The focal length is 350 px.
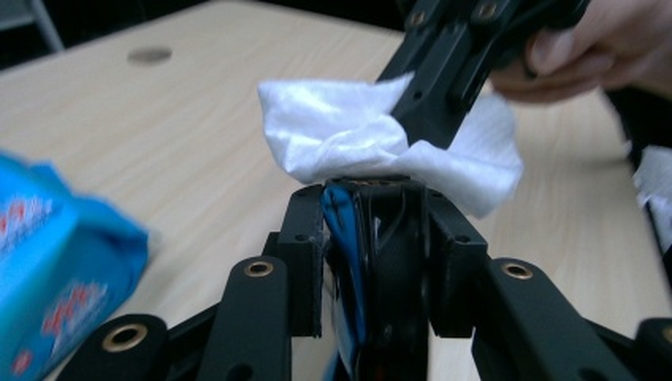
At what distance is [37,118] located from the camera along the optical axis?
0.301m

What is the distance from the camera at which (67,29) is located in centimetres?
181.4

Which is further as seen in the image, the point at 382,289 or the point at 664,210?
the point at 664,210

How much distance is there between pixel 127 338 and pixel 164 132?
0.276 m

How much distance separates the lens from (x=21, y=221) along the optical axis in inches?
5.60

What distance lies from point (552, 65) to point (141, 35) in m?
0.494

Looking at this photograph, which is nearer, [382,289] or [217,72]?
[382,289]

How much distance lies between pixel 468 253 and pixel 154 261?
192mm

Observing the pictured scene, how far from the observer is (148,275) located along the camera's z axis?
19.7cm

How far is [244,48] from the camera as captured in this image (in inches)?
17.28

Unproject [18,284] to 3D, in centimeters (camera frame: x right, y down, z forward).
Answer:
(-12.1, 3.6, 13.0)

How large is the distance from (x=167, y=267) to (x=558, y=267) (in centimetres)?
24.4

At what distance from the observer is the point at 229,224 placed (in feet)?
0.749

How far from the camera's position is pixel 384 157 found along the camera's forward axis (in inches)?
3.53

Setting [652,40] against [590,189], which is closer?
[652,40]

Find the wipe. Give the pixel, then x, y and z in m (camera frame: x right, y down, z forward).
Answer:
(381, 138), at (0.013, -0.015, 0.098)

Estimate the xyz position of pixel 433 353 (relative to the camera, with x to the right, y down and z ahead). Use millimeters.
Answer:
(50, 83, 176)

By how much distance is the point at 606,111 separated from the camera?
378mm
